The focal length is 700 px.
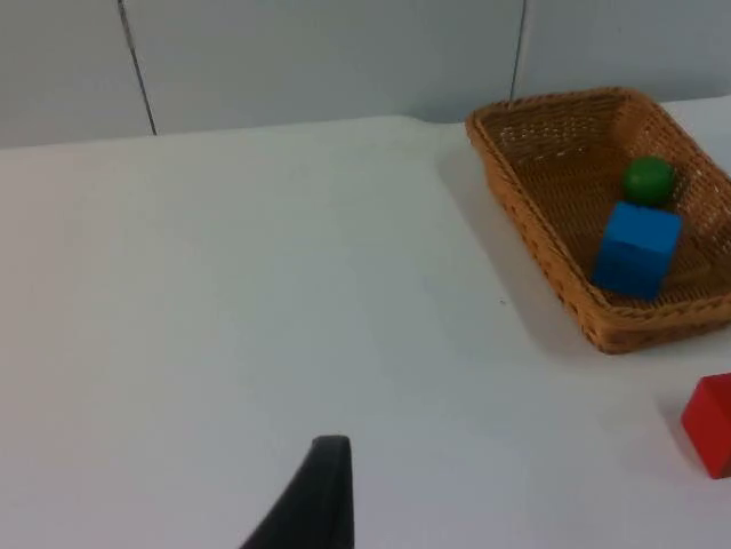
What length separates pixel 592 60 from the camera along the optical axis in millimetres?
784

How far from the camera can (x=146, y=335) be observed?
21.72 inches

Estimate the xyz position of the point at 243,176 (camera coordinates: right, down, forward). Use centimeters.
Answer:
(-12.7, -11.1, 70.5)

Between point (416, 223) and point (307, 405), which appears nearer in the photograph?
point (307, 405)

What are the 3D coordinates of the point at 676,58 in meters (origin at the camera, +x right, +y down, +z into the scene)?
(0.347, -0.258, 0.800)

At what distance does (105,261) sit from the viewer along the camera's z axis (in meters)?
0.614

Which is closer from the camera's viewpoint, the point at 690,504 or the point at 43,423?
the point at 690,504

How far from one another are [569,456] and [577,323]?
121mm

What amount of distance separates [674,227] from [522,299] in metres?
0.126

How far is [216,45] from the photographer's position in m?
0.703

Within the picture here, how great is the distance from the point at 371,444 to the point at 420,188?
0.975 feet

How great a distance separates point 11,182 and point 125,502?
0.399m

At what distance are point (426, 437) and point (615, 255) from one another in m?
0.201

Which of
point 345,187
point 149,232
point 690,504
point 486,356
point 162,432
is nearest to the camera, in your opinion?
point 690,504

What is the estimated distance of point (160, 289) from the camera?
1.928 ft

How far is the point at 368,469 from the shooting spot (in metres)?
0.464

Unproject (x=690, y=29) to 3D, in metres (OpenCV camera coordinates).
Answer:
(0.352, -0.283, 0.777)

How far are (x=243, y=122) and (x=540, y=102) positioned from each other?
0.316 meters

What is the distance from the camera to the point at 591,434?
484 mm

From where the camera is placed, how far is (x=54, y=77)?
69.8 cm

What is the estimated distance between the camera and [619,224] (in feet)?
1.764

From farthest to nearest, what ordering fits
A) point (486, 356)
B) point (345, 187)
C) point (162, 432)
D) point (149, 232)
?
point (345, 187)
point (149, 232)
point (486, 356)
point (162, 432)

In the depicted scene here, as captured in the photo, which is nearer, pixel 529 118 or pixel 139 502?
pixel 139 502
